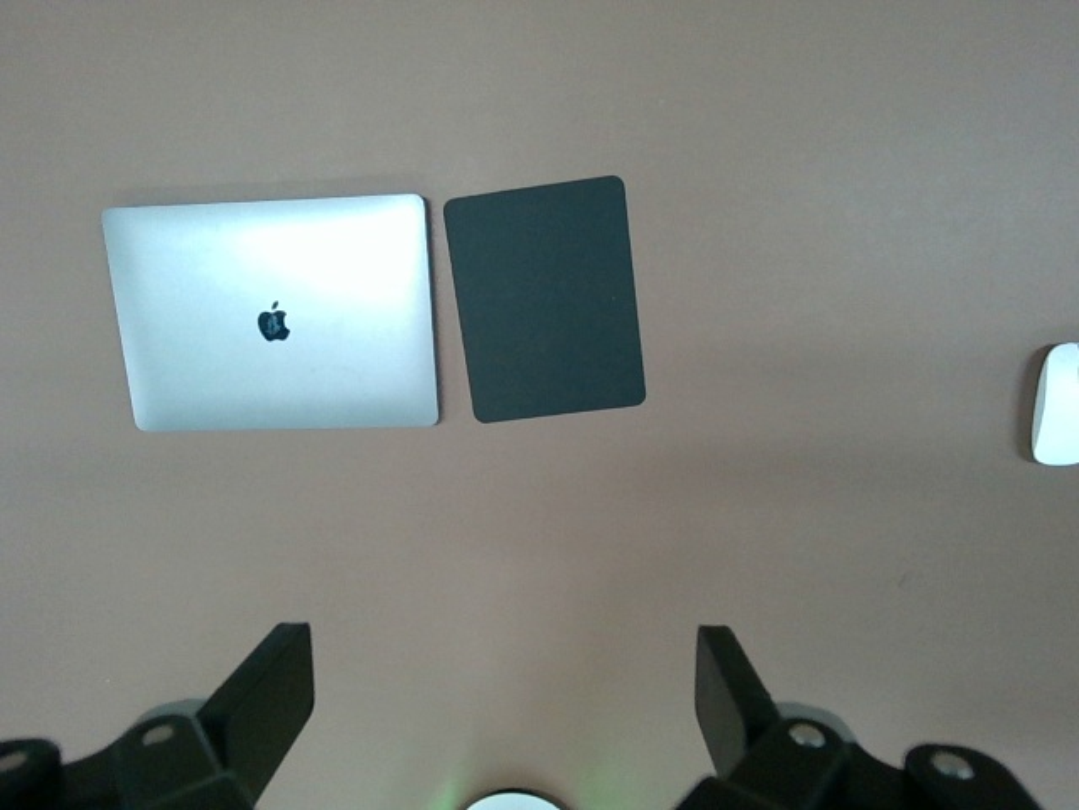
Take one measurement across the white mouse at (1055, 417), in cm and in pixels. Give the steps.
Actual span ≈ 11.0 cm
Edges: (1055, 346), (1055, 464)
Apparent span = 464 - 346 = 118 px
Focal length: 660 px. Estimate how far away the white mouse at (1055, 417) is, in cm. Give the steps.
Distance from the camera = focal length × actual span / apparent span = 660 × 11.0 / 118 = 61.5 cm
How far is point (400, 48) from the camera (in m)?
0.566
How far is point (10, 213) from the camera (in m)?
0.610
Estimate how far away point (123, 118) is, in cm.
58.8
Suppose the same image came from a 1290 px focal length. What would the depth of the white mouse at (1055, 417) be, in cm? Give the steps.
Distance from the camera = focal length × actual span / apparent span = 1290 × 11.0 / 118 = 120.3 cm
